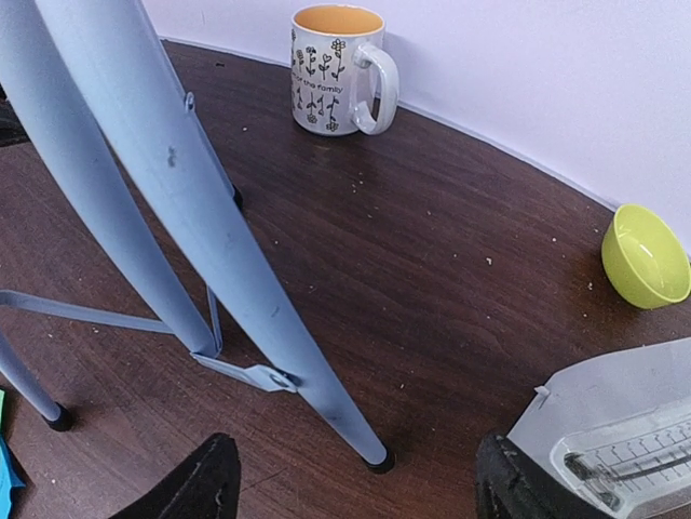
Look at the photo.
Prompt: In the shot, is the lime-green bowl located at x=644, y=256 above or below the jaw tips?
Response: Above.

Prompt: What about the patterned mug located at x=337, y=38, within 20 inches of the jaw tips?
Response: Yes.

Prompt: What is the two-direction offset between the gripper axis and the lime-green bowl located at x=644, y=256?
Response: Right by 12.4 inches and down by 1.4 inches.

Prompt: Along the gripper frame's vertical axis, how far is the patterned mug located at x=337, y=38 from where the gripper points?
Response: Up by 5.8 inches.

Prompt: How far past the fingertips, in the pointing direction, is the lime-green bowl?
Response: 8.7 inches.

